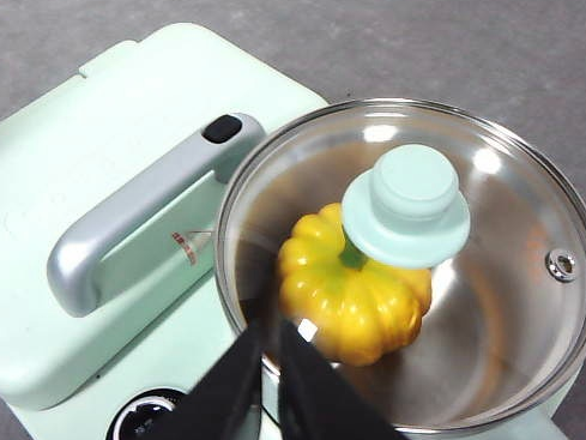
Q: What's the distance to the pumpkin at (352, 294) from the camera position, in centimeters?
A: 26.2 centimeters
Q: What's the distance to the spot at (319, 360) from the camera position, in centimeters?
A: 10.1 centimeters
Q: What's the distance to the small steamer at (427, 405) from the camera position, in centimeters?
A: 25.1 centimeters
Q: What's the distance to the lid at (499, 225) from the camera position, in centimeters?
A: 25.0 centimeters
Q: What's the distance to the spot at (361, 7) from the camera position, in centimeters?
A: 55.5 centimeters
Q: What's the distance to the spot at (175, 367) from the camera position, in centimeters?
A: 29.1 centimeters
